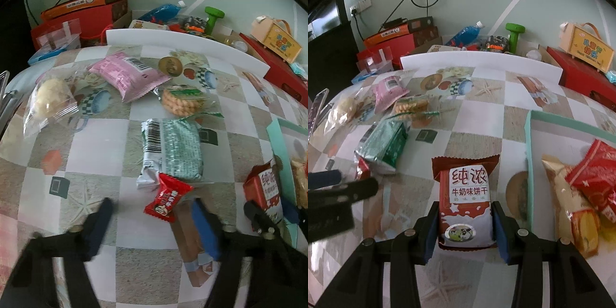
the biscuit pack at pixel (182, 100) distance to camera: 14 cm
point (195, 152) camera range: 12 cm
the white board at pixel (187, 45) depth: 24 cm
